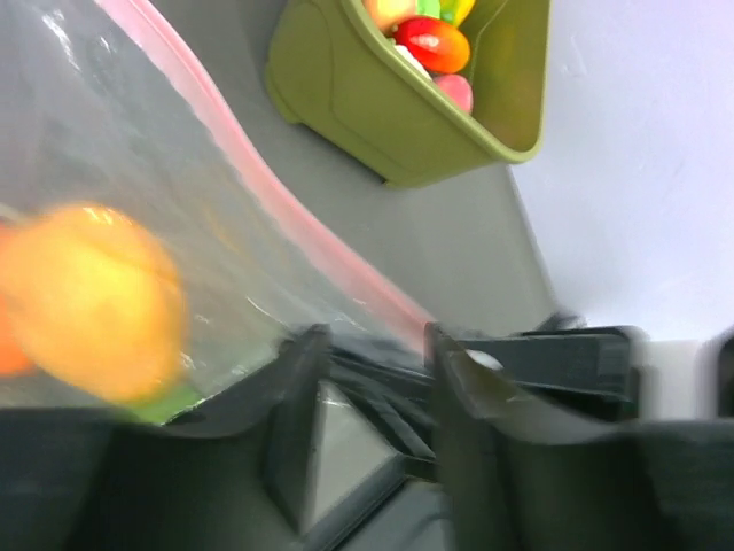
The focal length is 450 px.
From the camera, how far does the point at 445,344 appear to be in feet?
0.406

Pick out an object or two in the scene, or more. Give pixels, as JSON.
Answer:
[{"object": "blurred orange fruit", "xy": [92, 304]}]

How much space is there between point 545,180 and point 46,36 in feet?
2.226

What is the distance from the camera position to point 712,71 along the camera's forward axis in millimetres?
561

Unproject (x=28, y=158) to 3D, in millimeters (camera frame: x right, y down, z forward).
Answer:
(-244, -83, 313)

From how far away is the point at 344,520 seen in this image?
436 millimetres

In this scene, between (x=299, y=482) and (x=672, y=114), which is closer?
(x=299, y=482)

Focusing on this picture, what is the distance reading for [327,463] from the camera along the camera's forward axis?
0.433m

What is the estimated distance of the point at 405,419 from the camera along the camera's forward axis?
0.573 feet

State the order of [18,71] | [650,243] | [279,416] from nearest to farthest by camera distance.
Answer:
[279,416] < [18,71] < [650,243]

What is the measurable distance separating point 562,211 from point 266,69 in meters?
0.528

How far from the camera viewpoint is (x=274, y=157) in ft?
1.483

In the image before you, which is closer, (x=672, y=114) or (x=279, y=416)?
(x=279, y=416)

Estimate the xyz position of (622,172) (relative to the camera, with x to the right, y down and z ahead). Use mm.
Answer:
(375, -156, 668)

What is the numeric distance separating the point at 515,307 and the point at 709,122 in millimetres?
348

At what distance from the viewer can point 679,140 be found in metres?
0.607

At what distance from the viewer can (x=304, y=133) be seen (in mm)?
481

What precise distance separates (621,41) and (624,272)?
339 millimetres
